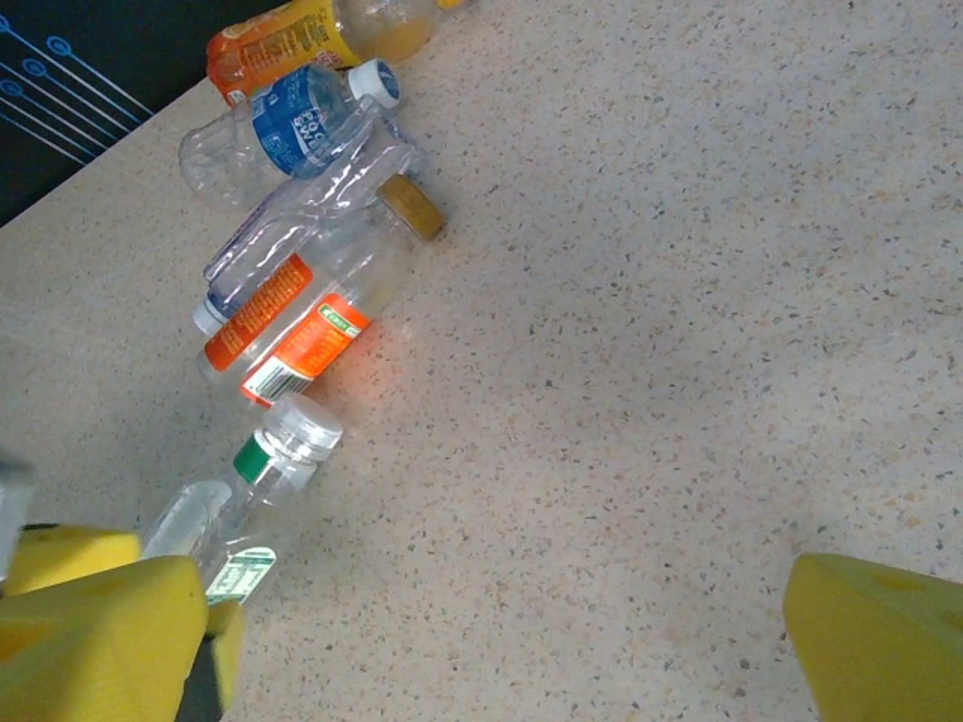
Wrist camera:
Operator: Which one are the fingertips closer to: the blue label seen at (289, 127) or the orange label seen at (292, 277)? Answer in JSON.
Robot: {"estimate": "orange label"}
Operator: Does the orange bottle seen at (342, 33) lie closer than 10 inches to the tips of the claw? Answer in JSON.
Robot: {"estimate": false}
